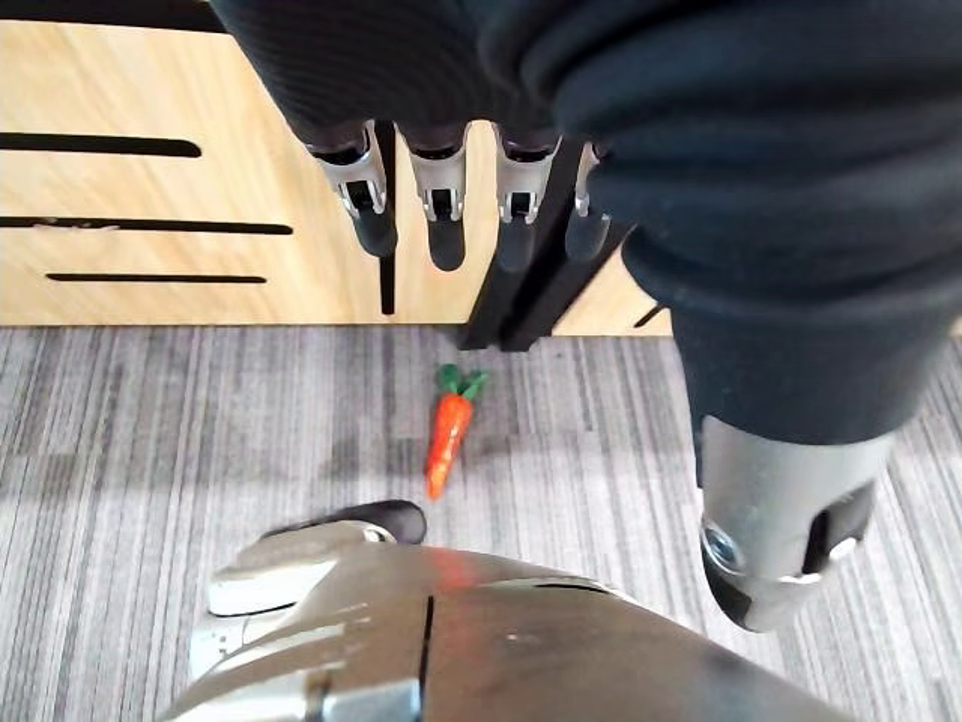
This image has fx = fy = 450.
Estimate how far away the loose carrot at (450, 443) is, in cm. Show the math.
Actual size ≈ 18.5 cm
Edges: (445, 486), (461, 370)
Apparent size = √((461 − 445)² + (486 − 370)²) = 117 px
Depth = focal length × actual size / apparent size = 450 × 18.5 / 117 = 71.2 cm
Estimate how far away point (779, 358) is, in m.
0.068
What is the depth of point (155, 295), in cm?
53.2
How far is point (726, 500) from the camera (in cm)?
9.6
